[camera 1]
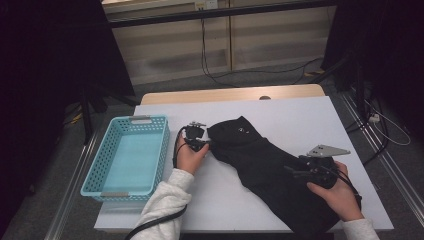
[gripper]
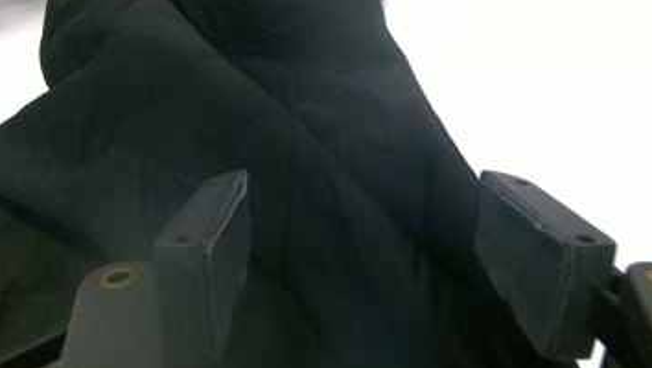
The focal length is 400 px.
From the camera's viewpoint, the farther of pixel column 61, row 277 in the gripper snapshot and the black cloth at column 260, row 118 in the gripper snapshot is the black cloth at column 260, row 118 in the gripper snapshot.
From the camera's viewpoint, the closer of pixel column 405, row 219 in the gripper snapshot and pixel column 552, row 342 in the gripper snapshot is pixel column 552, row 342 in the gripper snapshot.
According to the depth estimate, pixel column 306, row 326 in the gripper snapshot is 149 millimetres from the camera.
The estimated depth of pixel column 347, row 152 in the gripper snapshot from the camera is 187 millimetres.
